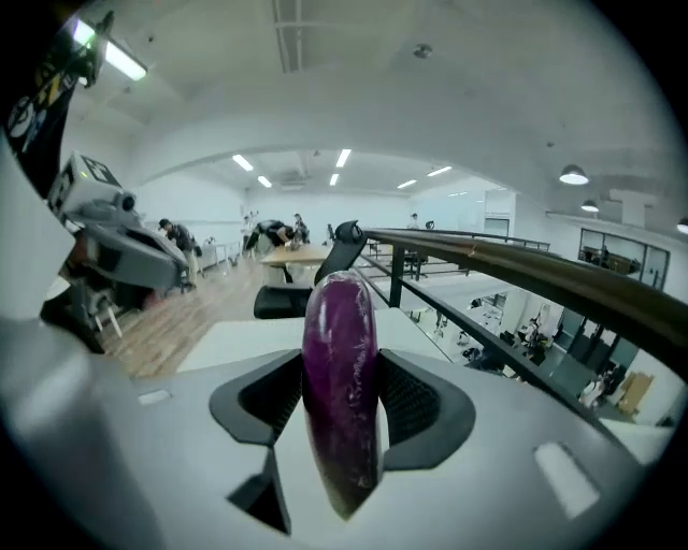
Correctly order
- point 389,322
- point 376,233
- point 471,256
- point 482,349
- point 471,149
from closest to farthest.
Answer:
point 471,256, point 389,322, point 376,233, point 471,149, point 482,349

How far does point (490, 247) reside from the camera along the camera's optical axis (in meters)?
0.303

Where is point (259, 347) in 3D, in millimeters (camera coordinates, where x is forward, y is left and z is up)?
(354, 209, -184)

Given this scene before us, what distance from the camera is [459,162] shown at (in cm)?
210.1

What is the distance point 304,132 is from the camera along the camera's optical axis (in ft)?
5.412

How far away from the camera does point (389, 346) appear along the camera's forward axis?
1.198 feet

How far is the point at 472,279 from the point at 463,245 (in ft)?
11.363

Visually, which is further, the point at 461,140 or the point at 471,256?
the point at 461,140

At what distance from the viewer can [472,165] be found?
2.143m

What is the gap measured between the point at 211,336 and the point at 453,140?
356.7 centimetres

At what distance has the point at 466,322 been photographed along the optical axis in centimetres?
38.6

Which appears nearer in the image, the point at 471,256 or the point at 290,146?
the point at 471,256

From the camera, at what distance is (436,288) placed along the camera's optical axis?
261.2 centimetres

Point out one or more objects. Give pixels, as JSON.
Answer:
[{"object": "eggplant", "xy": [341, 387]}]

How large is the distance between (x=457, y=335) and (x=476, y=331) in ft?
14.825

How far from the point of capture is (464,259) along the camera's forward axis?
37.5cm

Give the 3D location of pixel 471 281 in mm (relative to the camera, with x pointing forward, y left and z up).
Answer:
(2845, -2619, -179)

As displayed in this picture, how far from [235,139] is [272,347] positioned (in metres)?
2.539
